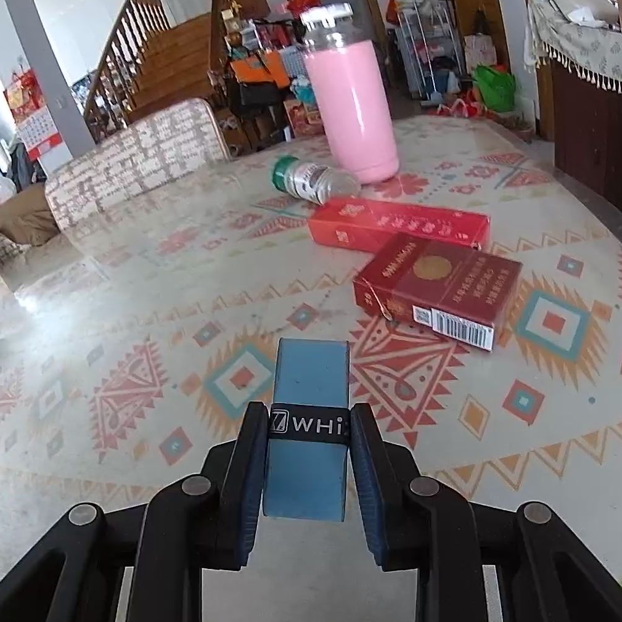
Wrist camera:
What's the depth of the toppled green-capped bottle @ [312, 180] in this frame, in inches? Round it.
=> Approximately 13 in.
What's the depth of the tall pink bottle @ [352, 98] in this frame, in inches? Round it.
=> Approximately 12 in.
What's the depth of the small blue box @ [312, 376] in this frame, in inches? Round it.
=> Approximately 5 in.
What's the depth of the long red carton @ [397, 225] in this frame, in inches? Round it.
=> Approximately 10 in.
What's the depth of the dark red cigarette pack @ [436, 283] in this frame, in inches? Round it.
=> Approximately 8 in.
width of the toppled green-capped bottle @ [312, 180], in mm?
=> roughly 37 mm
